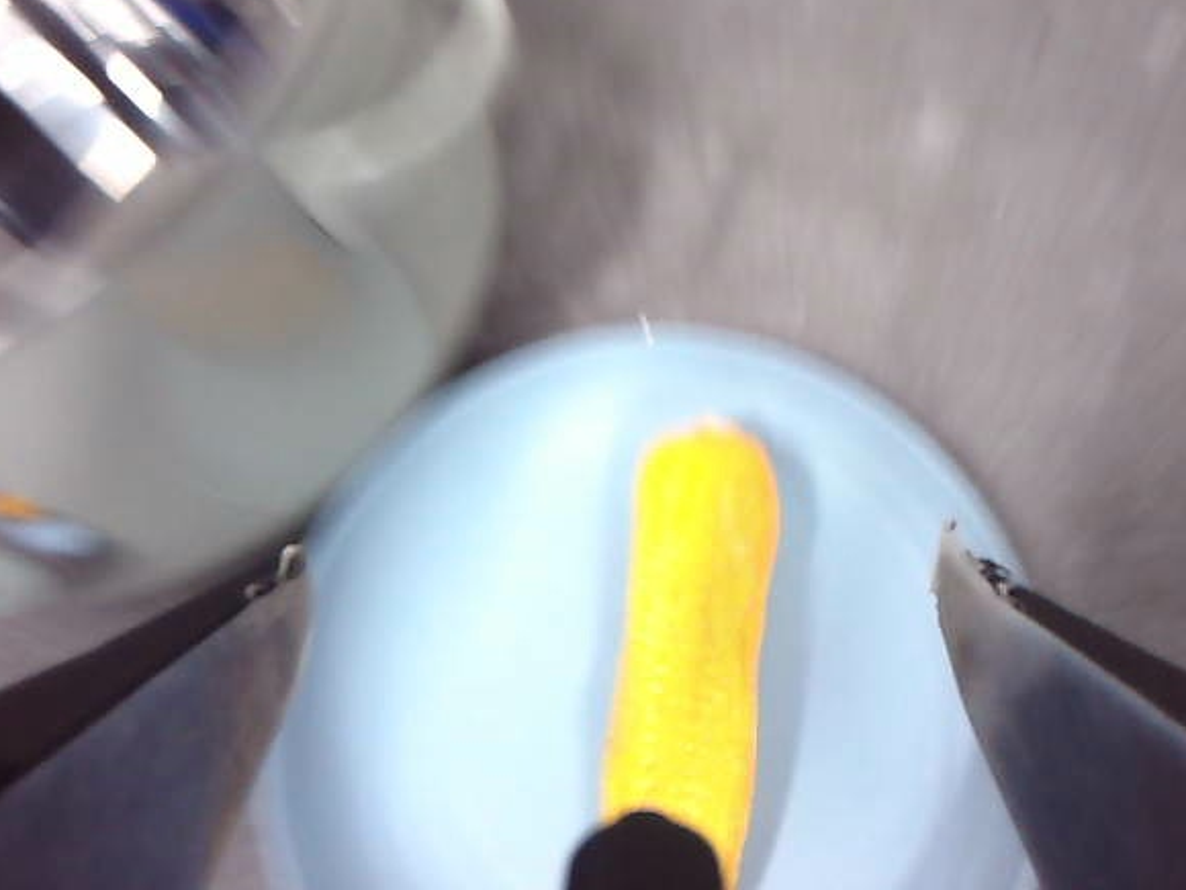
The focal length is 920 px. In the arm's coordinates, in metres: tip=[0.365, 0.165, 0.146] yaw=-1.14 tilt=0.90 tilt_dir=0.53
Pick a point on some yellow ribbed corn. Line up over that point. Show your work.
Yellow ribbed corn: pixel (683, 725)
Spot straight below the gripper: (678, 714)
Offset right in the image ≈ 0.001 m
Offset up in the image ≈ -0.002 m
Image right, in the arm's axes = (cos(yaw), sin(yaw)) = (cos(-1.14), sin(-1.14)) = (0.418, -0.909)
Image up, in the arm's axes = (-sin(yaw), cos(yaw)) = (0.909, 0.418)
Move = offset right · image right + offset up · image up = 0.001 · (0.418, -0.909) + (-0.002) · (0.909, 0.418) = (-0.001, -0.002) m
Target = tip + move = (0.365, 0.165) + (-0.001, -0.002) = (0.364, 0.163) m
Length of the move = √((-0.001)² + (-0.002)²) = 0.002 m
Lined up already (within 0.02 m)? 0.002 < 0.02, so yes
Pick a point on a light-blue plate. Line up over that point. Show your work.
Light-blue plate: pixel (434, 766)
Spot straight below the gripper: (678, 714)
Offset right in the image ≈ -0.069 m
Offset up in the image ≈ -0.006 m
Image right, in the arm's axes = (cos(yaw), sin(yaw)) = (cos(-1.14), sin(-1.14)) = (0.418, -0.909)
Image up, in the arm's axes = (-sin(yaw), cos(yaw)) = (0.909, 0.418)
Move = offset right · image right + offset up · image up = -0.069 · (0.418, -0.909) + (-0.006) · (0.909, 0.418) = (-0.034, 0.060) m
Target = tip + move = (0.365, 0.165) + (-0.034, 0.060) = (0.331, 0.225) m
Length of the move = √((-0.034)² + 0.060²) = 0.069 m
Lined up already (within 0.02 m)? 0.069 ≥ 0.02, so no
